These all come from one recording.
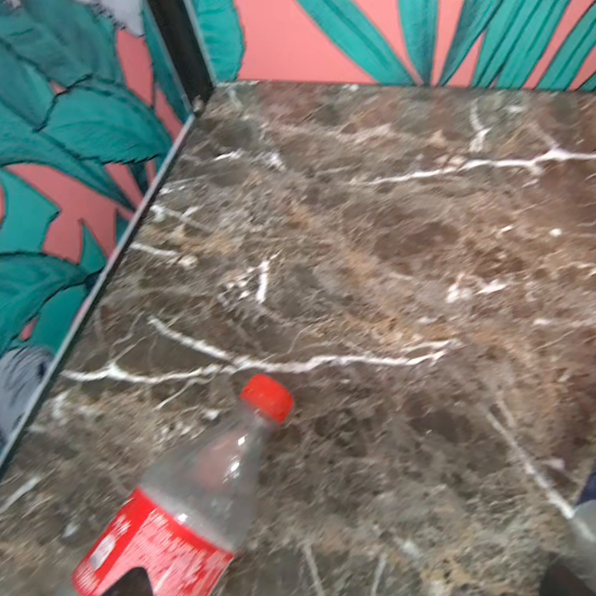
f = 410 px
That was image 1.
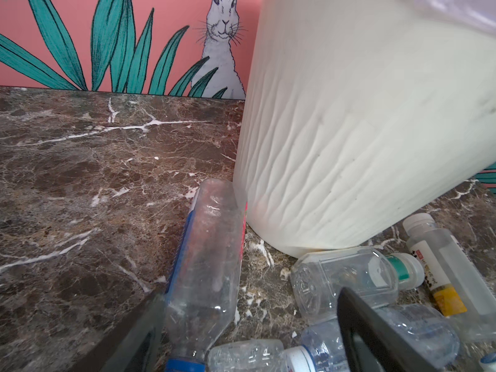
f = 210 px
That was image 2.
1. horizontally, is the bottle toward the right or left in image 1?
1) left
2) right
1)
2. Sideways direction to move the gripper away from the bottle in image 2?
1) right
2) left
2)
